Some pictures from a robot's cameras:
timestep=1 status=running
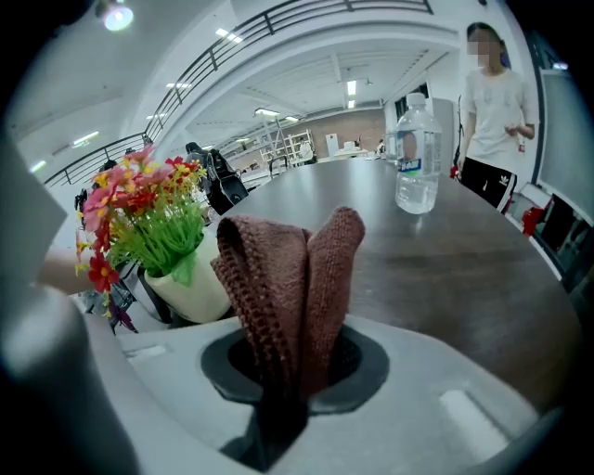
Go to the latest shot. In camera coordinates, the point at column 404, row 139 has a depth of 6 inches.
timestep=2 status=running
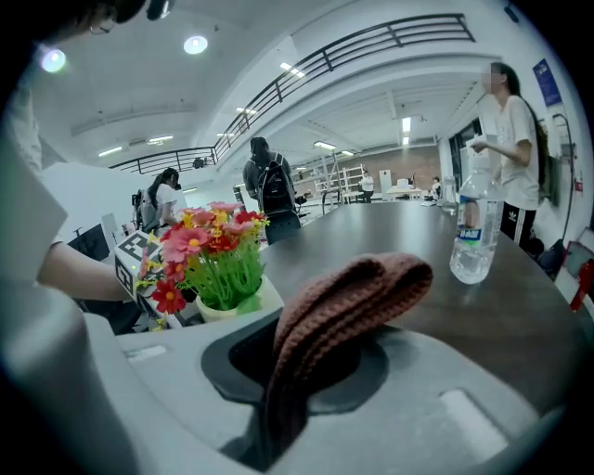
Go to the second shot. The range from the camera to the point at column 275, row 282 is 13 inches.
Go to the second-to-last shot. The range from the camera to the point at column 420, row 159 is 6 inches.
